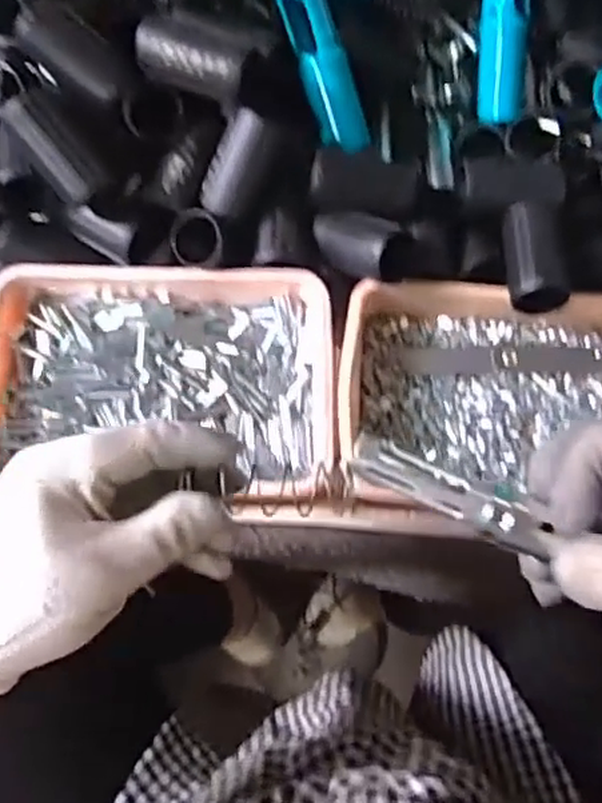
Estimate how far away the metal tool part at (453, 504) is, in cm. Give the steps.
Edge pixels: (354, 450), (552, 545)
Real size ≈ 9.0 cm
Size in pixels = sqrt((552 - 354)^2 + (545 - 450)^2) = 220 px
Focal length ≈ 760 px
Distance from the camera = focal length * real size / size in pixels = 760 * 9.0 / 220 = 31.1 cm
